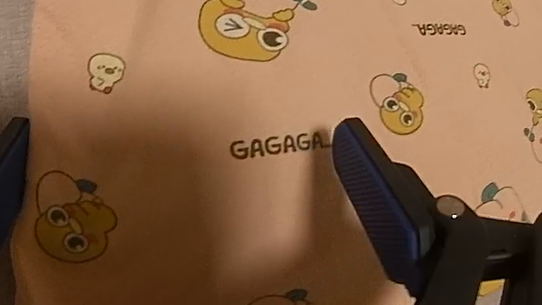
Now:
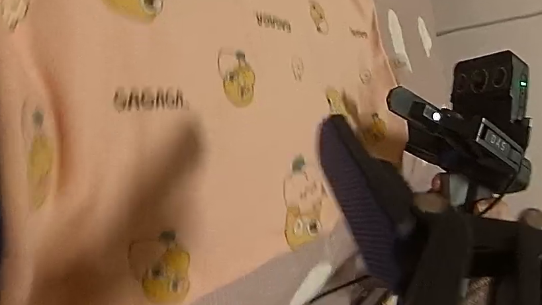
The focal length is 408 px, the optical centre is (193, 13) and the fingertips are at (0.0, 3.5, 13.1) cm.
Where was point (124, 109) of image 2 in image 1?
[243, 161]
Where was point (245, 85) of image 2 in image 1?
[409, 108]
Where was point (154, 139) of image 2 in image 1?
[282, 188]
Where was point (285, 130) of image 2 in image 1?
[471, 152]
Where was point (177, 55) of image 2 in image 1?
[314, 92]
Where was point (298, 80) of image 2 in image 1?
[485, 88]
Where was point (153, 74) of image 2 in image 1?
[281, 118]
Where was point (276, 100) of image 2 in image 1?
[456, 119]
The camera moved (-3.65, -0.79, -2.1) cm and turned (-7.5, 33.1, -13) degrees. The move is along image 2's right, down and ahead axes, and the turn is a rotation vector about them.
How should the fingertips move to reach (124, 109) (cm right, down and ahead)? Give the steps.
In image 1: (243, 161)
Lens distortion: small
With the camera's turn undone = (243, 161) rotated by (7.5, -33.1, 13) degrees = (-36, 96)
Parallax in x = -36 - 124 = -160 px
Pixels from centre = -36 - 193 = -229 px
Depth = (focal length · move right - pixels from centre · move ahead) / parallax = (408 · (-3.65) - (-229) · (-2.1)) / (-160) = (-1489.2 - 480.9) / (-160) = -1970.1 / (-160) = 12.3 cm
Right of the camera ≈ -2.2 cm
Down from the camera ≈ 3.0 cm
From the fingertips = (right, down, depth) - fingertips = (-2.2, 3.0, 12.3) - (0.0, 3.5, 13.1) = (-2.2, -0.5, -0.8) cm
Between the fingers? maybe
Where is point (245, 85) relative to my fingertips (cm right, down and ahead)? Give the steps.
In image 1: (409, 108)
Lens distortion: too large to triangulate
Depth by eye ≈ 18.0 cm
Right of the camera = (x - centre x) · depth / focal length = (245 - 193) · 18.0 / 408 = 2.3 cm
Down from the camera = (y - centre y) · depth / focal length = (85 - 13) · 18.0 / 408 = 3.2 cm
From the fingertips = (right, down, depth) - fingertips = (2.3, 3.2, 18.0) - (0.0, 3.5, 13.1) = (2.3, -0.3, 4.9) cm
Between the fingers? no
